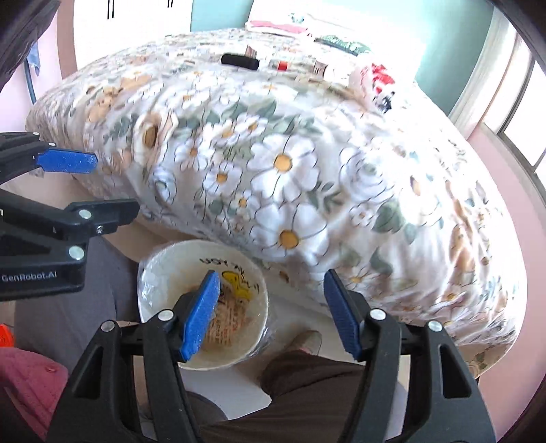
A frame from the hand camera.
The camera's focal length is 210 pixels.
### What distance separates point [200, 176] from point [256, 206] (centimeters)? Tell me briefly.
The 3D distance between point [200, 176] and point [256, 206] comes to 7.2 cm.

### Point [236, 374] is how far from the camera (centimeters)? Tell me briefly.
Point [236, 374] sits 48.7 cm from the camera.

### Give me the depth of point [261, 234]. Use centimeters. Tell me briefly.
From where the picture was taken, point [261, 234] is about 22.2 cm away.

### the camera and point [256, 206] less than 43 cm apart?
yes

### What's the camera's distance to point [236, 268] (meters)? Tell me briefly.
From the lens, point [236, 268] is about 0.453 m away.

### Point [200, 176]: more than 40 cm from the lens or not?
no

